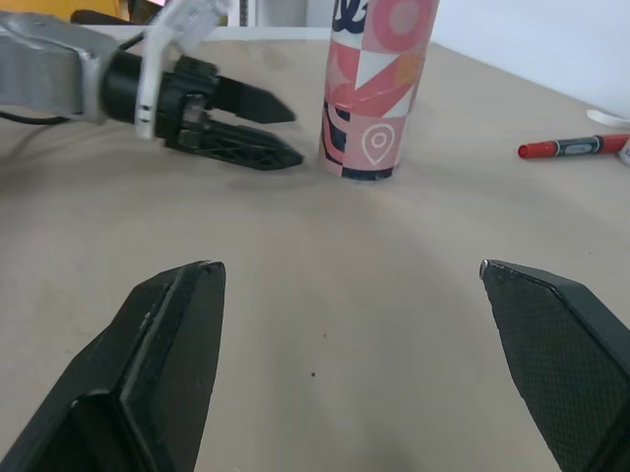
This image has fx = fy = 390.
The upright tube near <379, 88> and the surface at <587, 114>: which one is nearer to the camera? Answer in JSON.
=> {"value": "upright tube near <379, 88>"}
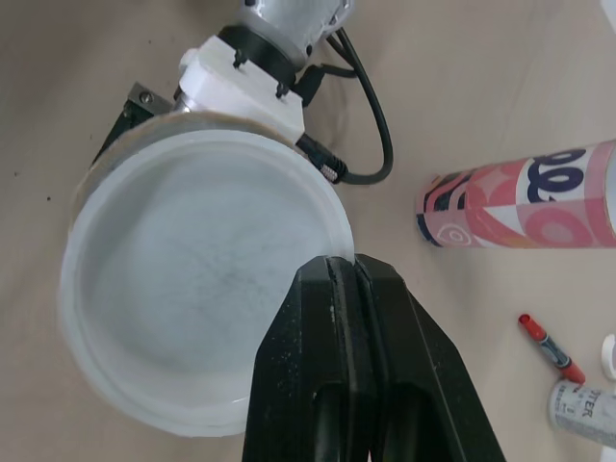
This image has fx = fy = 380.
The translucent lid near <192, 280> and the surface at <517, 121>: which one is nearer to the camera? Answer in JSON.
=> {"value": "translucent lid near <192, 280>"}
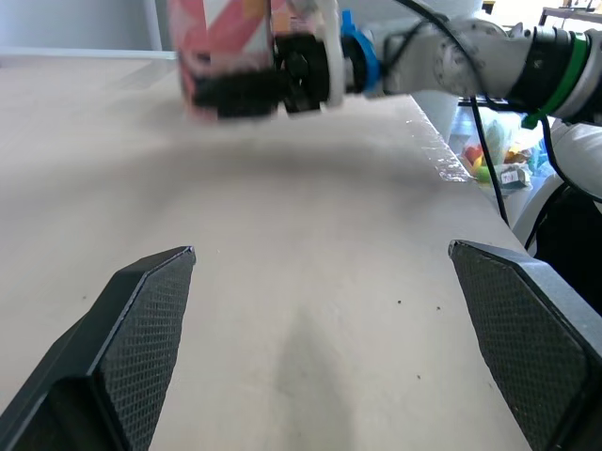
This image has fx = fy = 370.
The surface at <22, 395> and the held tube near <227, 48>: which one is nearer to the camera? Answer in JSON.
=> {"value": "surface at <22, 395>"}
